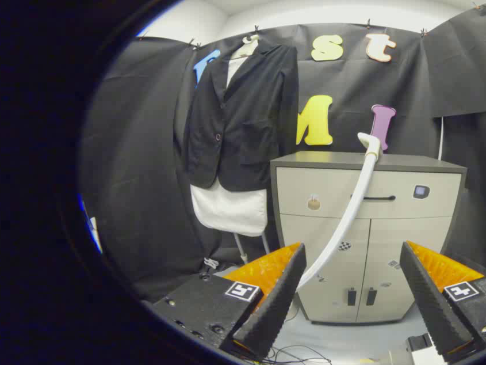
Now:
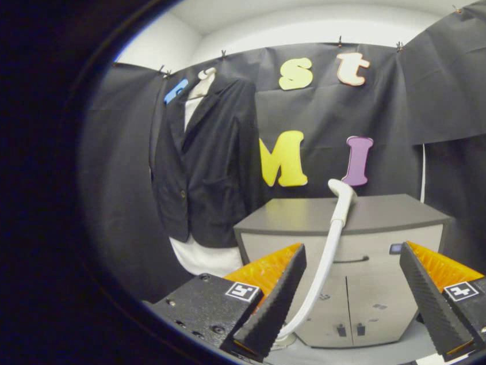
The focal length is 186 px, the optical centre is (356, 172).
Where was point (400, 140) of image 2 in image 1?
[421, 112]
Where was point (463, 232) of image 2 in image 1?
[474, 204]
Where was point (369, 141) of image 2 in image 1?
[392, 110]
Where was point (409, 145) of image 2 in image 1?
[429, 117]
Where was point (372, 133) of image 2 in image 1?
[395, 104]
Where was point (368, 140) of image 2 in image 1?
[391, 109]
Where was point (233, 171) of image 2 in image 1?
[273, 118]
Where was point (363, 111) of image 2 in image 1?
[388, 85]
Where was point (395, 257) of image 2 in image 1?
[419, 199]
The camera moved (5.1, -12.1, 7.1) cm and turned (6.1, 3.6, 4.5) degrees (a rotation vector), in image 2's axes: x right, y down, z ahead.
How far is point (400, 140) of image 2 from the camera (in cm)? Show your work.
In image 1: (421, 112)
Lens distortion: too large to triangulate
Depth: about 103.9 cm
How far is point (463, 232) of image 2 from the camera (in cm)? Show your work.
In image 1: (474, 204)
Lens distortion: too large to triangulate
Depth: about 72.9 cm
